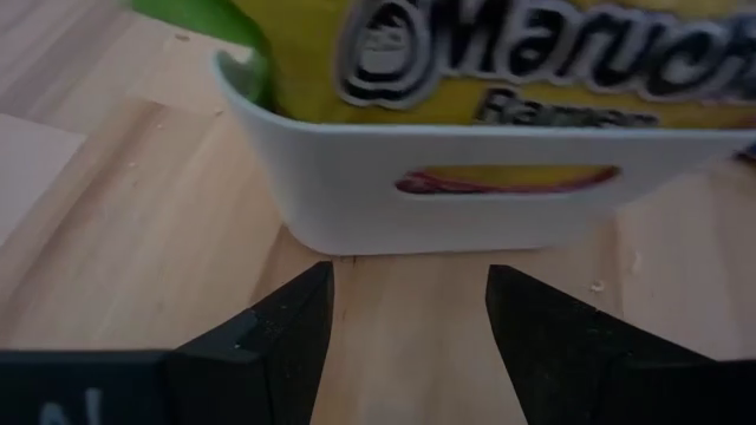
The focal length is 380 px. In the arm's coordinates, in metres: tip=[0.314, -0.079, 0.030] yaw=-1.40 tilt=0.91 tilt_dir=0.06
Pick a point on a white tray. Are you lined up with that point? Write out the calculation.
White tray: at (334, 164)
Going straight down, the gripper lands at: (396, 320)
Error right in the image ≈ -0.025 m
Error up in the image ≈ 0.010 m
Image right, in the arm's axes = (cos(yaw), sin(yaw)) = (cos(-1.40), sin(-1.40)) = (0.170, -0.985)
Image up, in the arm's axes = (-sin(yaw), cos(yaw)) = (0.985, 0.170)
Move = error right × image right + error up × image up = -0.025 × (0.170, -0.985) + 0.010 × (0.985, 0.170) = (0.006, 0.026) m
Target = tip + move = (0.314, -0.079) + (0.006, 0.026) = (0.320, -0.053) m
Length of the move = √(0.006² + 0.026²) = 0.027 m
Lined up (within 0.02 m)? 0.027 ≥ 0.02, so no
